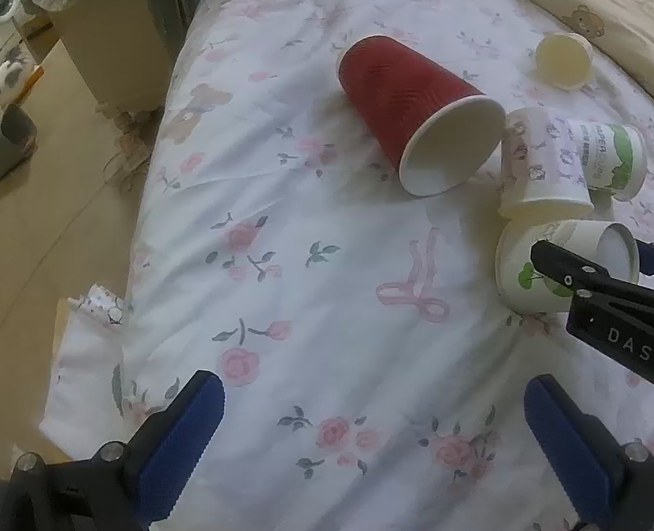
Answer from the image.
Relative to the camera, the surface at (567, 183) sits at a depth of 18 centimetres.
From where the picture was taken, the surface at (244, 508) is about 16 centimetres away.
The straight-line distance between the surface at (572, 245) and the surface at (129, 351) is 27 centimetres.
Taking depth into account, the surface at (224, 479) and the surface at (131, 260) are 15 centimetres apart.
